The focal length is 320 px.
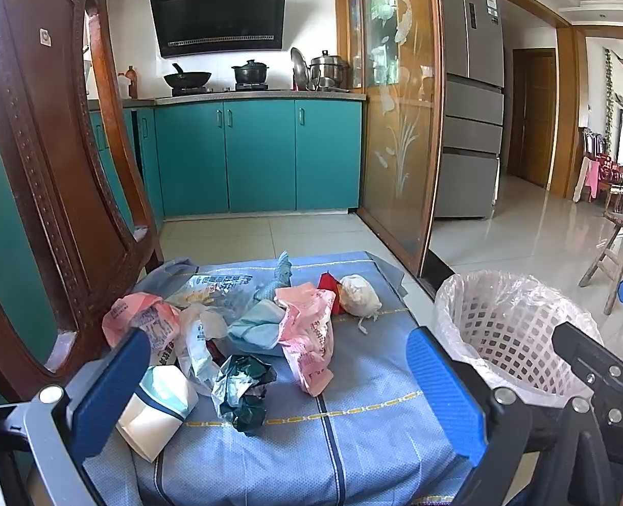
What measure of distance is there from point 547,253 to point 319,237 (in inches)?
62.96

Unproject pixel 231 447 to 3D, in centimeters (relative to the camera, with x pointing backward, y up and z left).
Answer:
(-24.9, -18.6, 7.0)

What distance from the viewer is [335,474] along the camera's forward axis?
0.230 m

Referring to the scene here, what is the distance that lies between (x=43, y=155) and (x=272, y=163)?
1.684m

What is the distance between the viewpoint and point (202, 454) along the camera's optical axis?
23.7 cm

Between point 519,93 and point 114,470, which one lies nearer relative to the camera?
point 114,470

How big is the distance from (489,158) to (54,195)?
2.401 meters

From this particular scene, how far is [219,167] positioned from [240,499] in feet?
5.901

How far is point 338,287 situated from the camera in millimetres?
449

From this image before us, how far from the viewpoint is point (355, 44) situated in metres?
1.812

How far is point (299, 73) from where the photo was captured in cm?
173.5

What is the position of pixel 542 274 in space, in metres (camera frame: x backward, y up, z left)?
(-1.475, -0.137, -1.364)

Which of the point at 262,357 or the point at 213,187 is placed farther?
the point at 213,187

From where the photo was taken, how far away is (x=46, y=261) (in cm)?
21.5

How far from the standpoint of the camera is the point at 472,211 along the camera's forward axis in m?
2.115

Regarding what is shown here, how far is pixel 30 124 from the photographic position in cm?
18.7

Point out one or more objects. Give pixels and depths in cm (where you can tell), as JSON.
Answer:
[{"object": "paper cup", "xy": [157, 411], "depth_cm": 24.3}, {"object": "white paper wad", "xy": [359, 295], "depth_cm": 42.0}, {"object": "dark green crumpled wrapper", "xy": [245, 392], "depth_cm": 25.9}, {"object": "glass sliding door", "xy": [397, 108]}, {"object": "fridge", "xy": [471, 93], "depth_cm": 169.6}, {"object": "blue cloth", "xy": [341, 429], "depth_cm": 27.3}]

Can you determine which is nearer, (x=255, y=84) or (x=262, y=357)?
(x=262, y=357)
